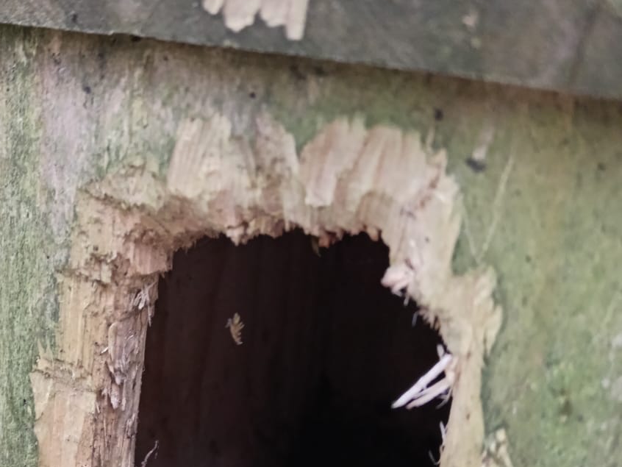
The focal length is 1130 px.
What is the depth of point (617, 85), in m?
0.163
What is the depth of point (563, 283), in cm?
17.8
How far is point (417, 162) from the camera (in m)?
0.181
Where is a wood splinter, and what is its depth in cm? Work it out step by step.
Position in the image: (426, 379)
Edge pixels: (392, 408), (454, 361)
Size in pixels = √((454 - 392)² + (408 - 361)²) = 78 px
Real size ≈ 1.3 cm
Depth = focal length × real size / size in pixels = 1130 × 1.3 / 78 = 18.8 cm
